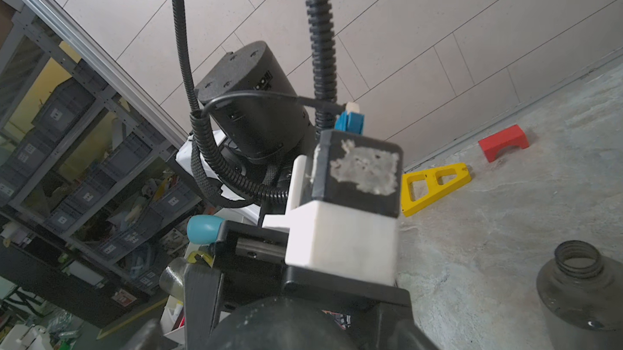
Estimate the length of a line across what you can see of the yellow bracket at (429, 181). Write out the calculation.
Physical size ≈ 6.5 cm
Edge pixels: (423, 170), (439, 198)
Apparent size = √((439 − 423)² + (198 − 170)²) = 32 px
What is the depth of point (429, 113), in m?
0.638
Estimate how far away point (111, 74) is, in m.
0.624
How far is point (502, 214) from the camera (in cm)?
44.5
